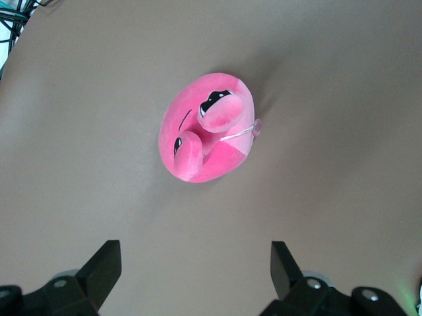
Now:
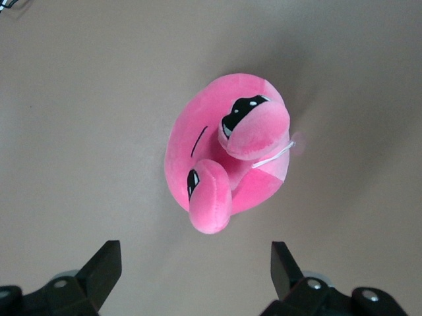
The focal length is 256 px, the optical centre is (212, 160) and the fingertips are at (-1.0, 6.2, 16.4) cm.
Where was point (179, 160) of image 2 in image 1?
[169, 133]
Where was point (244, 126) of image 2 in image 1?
[213, 109]
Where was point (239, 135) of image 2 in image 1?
[209, 115]
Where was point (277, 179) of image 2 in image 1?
[239, 151]
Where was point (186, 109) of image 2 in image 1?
[178, 97]
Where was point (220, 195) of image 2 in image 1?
[194, 152]
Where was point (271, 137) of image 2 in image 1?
[229, 117]
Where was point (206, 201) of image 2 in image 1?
[185, 155]
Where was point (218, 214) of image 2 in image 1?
[192, 165]
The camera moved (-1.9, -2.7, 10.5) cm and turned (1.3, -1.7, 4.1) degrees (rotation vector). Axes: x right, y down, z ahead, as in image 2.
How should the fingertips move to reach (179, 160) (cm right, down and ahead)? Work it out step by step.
Match in image 1: (169, 133)
Lens distortion: small
Without the rotation = (169, 133) rotated by (-1.3, 1.7, -4.1) degrees = (175, 142)
Shift in y = 142 - 160 = -18 px
Pixels from centre = 142 - 160 = -18 px
Depth = (focal length × move down - pixels from centre × move ahead) / shift = (256 × (-2.7) - (-18) × 10.5) / (-18) = (-691.2 - (-189)) / (-18) = -502.2 / (-18) = 27.9 cm
Right of the camera = (x - centre x) × depth / focal length = (179 - 212) × 27.9 / 256 = -3.6 cm
Down from the camera = (y - centre y) × depth / focal length = (160 - 160) × 27.9 / 256 = 0.0 cm
From the fingertips = (right, down, depth) - fingertips = (-3.6, 0.0, 27.9) - (-1.0, 6.2, 16.4) = (-2.6, -6.2, 11.5) cm
Between the fingers? no
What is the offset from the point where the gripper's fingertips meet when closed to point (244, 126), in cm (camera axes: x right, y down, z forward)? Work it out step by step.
Match in image 1: (213, 109)
Lens distortion: small
Without the rotation = (213, 109) rotated by (-1.3, 1.7, -4.1) degrees = (217, 115)
Shift in x = 217 - 244 = -27 px
Pixels from centre = 217 - 212 = 5 px
Depth = (focal length × move right - pixels from centre × move ahead) / shift = (256 × (-1.9) - 5 × 10.5) / (-27) = (-486.4 - 52.5) / (-27) = -538.9 / (-27) = 20.0 cm
Right of the camera = (x - centre x) × depth / focal length = (244 - 212) × 20.0 / 256 = 2.5 cm
Down from the camera = (y - centre y) × depth / focal length = (126 - 160) × 20.0 / 256 = -2.7 cm
From the fingertips = (right, down, depth) - fingertips = (2.5, -2.7, 20.0) - (-1.0, 6.2, 16.4) = (3.5, -8.9, 3.6) cm
Between the fingers? no
